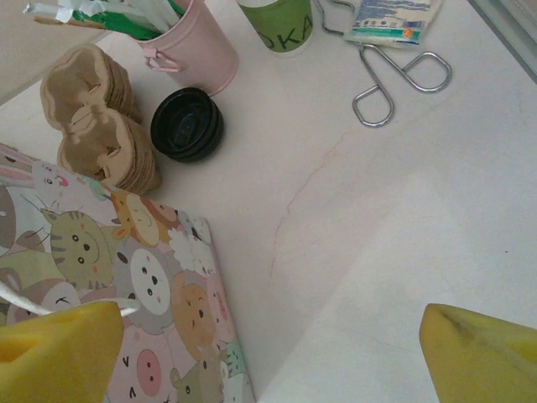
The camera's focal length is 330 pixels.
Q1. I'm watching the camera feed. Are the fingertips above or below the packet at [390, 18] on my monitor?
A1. below

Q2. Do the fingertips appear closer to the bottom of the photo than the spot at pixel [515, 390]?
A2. no

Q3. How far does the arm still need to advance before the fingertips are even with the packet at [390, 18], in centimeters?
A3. ~35.7 cm

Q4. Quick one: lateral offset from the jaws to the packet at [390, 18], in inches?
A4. 5.3 in to the right

